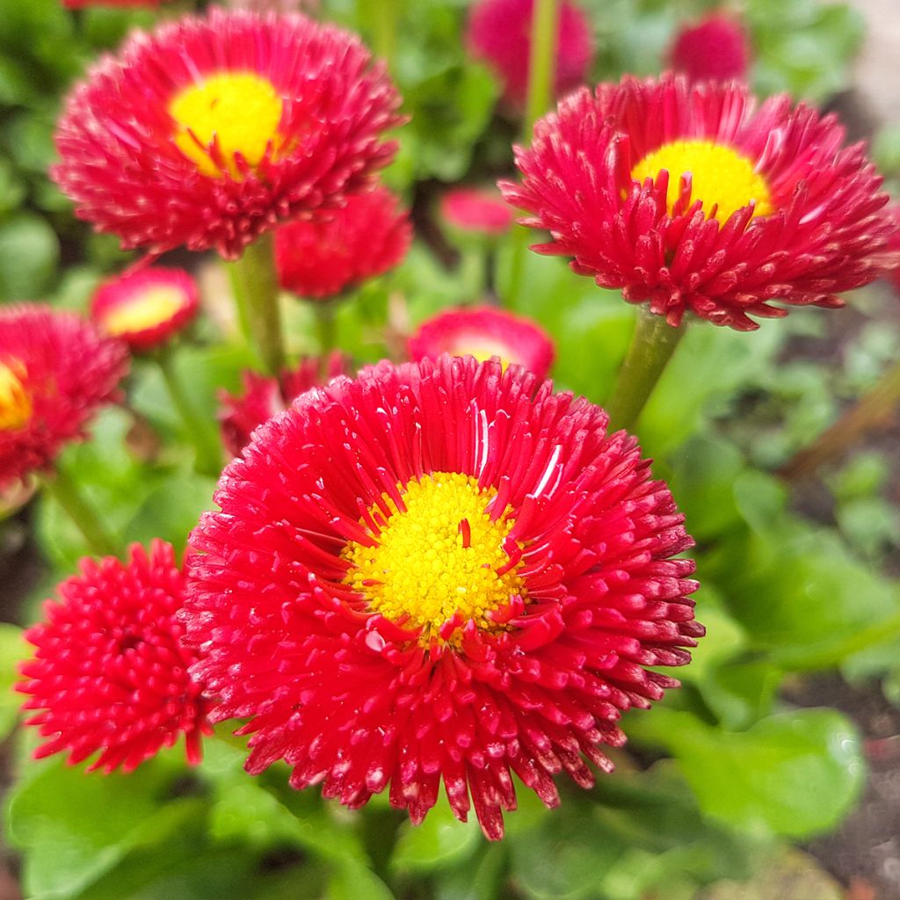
width across the yellow pollen disc near (438, 558) = 1.5 centimeters
the red daisy flower near (439, 587) real width = 4.4 centimeters
grip width for the green stem near (262, 300) = 0.5 centimeters
front-most of the green leaf near (764, 766), the red daisy flower near (439, 587) = the red daisy flower
the green stem near (262, 300) to the yellow pollen disc near (438, 558) straight line = 5.2 centimeters
